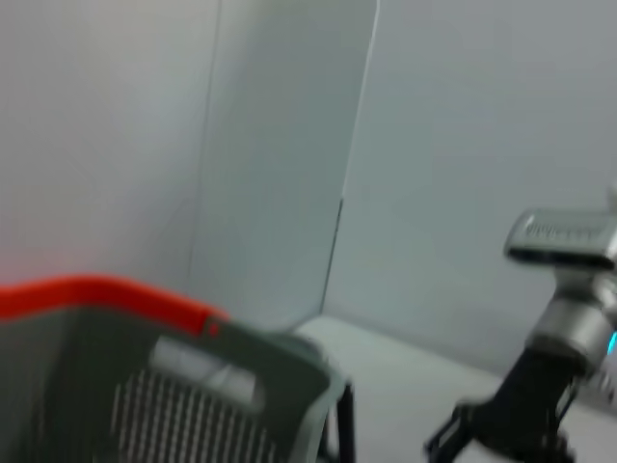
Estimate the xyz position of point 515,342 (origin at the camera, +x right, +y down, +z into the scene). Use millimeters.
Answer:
(325, 164, 902)

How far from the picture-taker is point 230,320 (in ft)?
1.488

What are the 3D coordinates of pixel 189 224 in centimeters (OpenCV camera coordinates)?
(-12.2, -1.2, 63.4)

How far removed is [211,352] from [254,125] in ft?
1.063

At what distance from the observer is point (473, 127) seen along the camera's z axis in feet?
2.853

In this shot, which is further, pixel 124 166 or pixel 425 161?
pixel 425 161

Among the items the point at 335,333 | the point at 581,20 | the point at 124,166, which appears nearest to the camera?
the point at 124,166

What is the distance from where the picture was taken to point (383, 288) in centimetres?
97.9

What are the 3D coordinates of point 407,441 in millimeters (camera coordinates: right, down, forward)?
(119, 233, 668)

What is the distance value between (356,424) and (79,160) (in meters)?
0.422

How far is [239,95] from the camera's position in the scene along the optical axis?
654 mm

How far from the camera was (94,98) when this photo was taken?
480 mm

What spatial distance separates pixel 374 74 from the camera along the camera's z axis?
0.918 m

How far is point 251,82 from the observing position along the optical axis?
669 mm

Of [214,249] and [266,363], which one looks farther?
[214,249]

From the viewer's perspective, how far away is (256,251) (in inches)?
30.68

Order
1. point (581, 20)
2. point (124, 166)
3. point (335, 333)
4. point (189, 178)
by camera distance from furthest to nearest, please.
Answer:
1. point (335, 333)
2. point (581, 20)
3. point (189, 178)
4. point (124, 166)

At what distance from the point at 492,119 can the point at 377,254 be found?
275mm

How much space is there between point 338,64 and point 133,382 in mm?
540

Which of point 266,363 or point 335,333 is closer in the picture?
point 266,363

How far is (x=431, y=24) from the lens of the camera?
869 mm

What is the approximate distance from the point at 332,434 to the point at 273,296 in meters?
0.268

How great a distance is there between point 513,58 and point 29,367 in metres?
0.718
